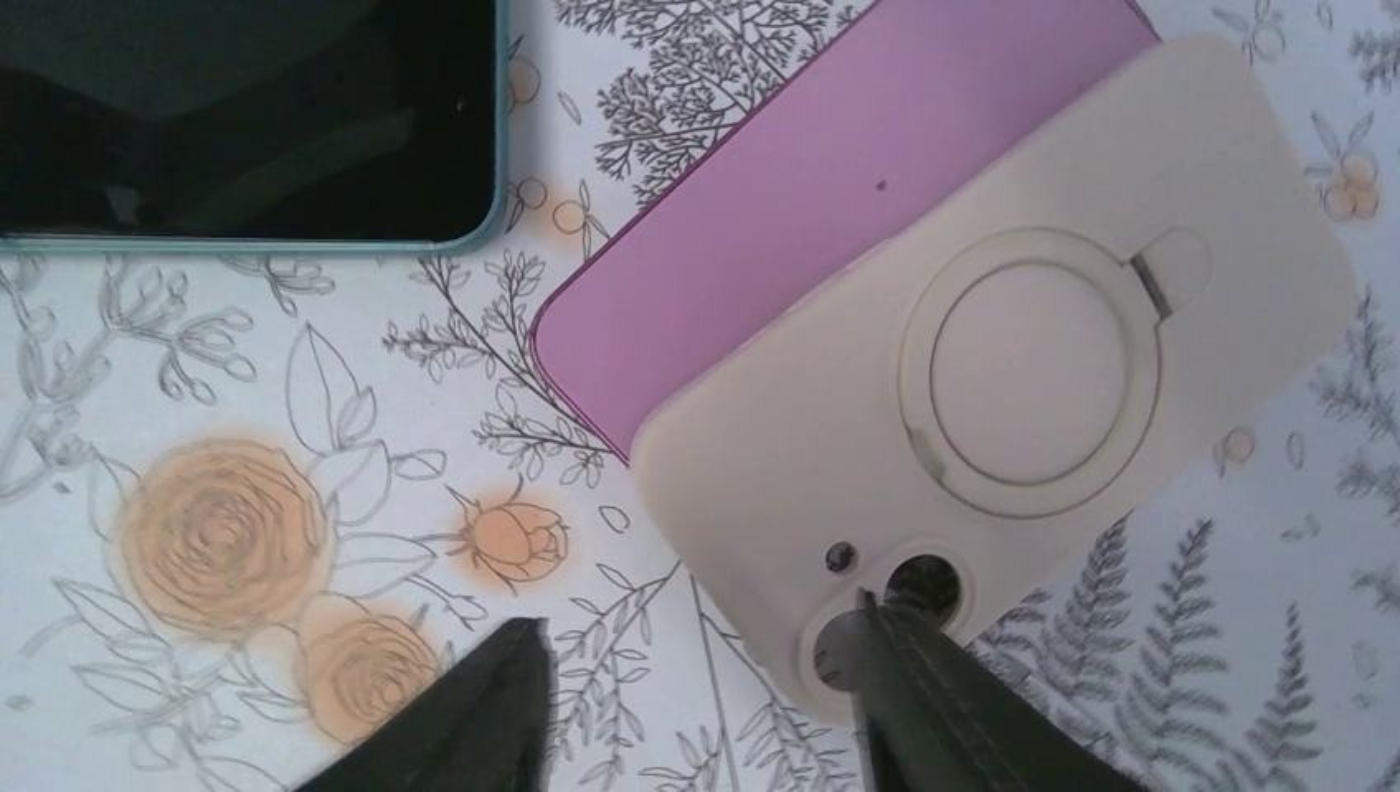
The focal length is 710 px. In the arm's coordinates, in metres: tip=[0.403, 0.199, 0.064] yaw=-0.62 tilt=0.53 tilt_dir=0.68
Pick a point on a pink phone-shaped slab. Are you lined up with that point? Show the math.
Pink phone-shaped slab: pixel (945, 75)
Spot straight below the gripper: (682, 582)
Offset right in the image ≈ 0.057 m
Offset up in the image ≈ 0.107 m
Image right, in the arm's axes = (cos(yaw), sin(yaw)) = (cos(-0.62), sin(-0.62)) = (0.814, -0.581)
Image up, in the arm's axes = (-sin(yaw), cos(yaw)) = (0.581, 0.814)
Move = offset right * image right + offset up * image up = 0.057 * (0.814, -0.581) + 0.107 * (0.581, 0.814) = (0.109, 0.054) m
New position = tip + move = (0.403, 0.199) + (0.109, 0.054) = (0.512, 0.253) m
Length of the move = sqrt(0.109^2 + 0.054^2) = 0.122 m
Lined up (within 0.02 m)? 0.122 >= 0.02, so no
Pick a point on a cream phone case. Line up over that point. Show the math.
Cream phone case: pixel (1037, 350)
Spot straight below the gripper: (682, 582)
Offset right in the image ≈ 0.069 m
Offset up in the image ≈ 0.046 m
Image right, in the arm's axes = (cos(yaw), sin(yaw)) = (cos(-0.62), sin(-0.62)) = (0.814, -0.581)
Image up, in the arm's axes = (-sin(yaw), cos(yaw)) = (0.581, 0.814)
Move = offset right * image right + offset up * image up = 0.069 * (0.814, -0.581) + 0.046 * (0.581, 0.814) = (0.083, -0.003) m
New position = tip + move = (0.403, 0.199) + (0.083, -0.003) = (0.486, 0.196) m
Length of the move = sqrt(0.083^2 + (-0.003)^2) = 0.083 m
Lined up already (within 0.02 m)? 0.083 >= 0.02, so no
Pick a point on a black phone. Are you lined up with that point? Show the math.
Black phone: pixel (220, 122)
Spot straight below the gripper: (682, 582)
Offset right in the image ≈ -0.088 m
Offset up in the image ≈ 0.091 m
Image right, in the arm's axes = (cos(yaw), sin(yaw)) = (cos(-0.62), sin(-0.62)) = (0.814, -0.581)
Image up, in the arm's axes = (-sin(yaw), cos(yaw)) = (0.581, 0.814)
Move = offset right * image right + offset up * image up = -0.088 * (0.814, -0.581) + 0.091 * (0.581, 0.814) = (-0.019, 0.125) m
New position = tip + move = (0.403, 0.199) + (-0.019, 0.125) = (0.384, 0.324) m
Length of the move = sqrt((-0.019)^2 + 0.125^2) = 0.126 m
Lined up (within 0.02 m)? 0.126 >= 0.02, so no
